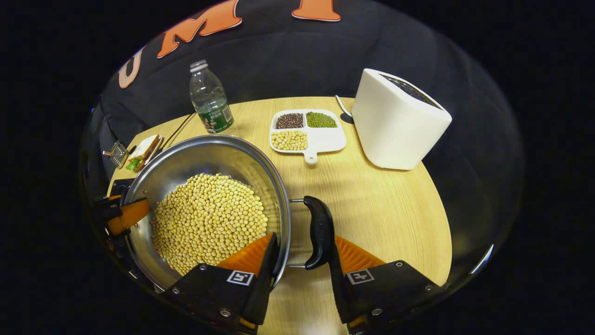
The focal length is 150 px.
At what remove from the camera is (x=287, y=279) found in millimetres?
153

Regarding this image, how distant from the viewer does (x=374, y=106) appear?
209 mm

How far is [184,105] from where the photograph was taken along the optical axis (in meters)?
0.403

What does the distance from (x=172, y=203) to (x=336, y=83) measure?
59.8 centimetres

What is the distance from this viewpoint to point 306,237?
19.1 cm

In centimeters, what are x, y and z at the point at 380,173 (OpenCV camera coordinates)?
(15.0, 0.6, 24.5)

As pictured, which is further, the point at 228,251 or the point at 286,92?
the point at 286,92

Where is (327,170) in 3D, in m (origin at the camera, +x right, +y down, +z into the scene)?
(0.051, -0.002, 0.255)

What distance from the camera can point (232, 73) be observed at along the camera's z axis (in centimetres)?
35.9

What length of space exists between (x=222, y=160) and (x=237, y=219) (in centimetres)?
9.7

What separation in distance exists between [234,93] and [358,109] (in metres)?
0.422

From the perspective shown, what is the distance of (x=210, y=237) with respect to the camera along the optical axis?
15.7 centimetres

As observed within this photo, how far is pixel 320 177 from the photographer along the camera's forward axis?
247 mm

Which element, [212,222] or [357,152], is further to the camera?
[357,152]

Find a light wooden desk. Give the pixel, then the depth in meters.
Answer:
[381, 209], 0.203 meters

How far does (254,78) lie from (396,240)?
23.75 inches

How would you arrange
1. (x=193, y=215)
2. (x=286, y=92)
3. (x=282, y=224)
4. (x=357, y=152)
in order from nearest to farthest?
(x=282, y=224)
(x=193, y=215)
(x=357, y=152)
(x=286, y=92)

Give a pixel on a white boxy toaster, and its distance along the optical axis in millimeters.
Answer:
[399,120], 160 millimeters

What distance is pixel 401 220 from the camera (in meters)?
0.186
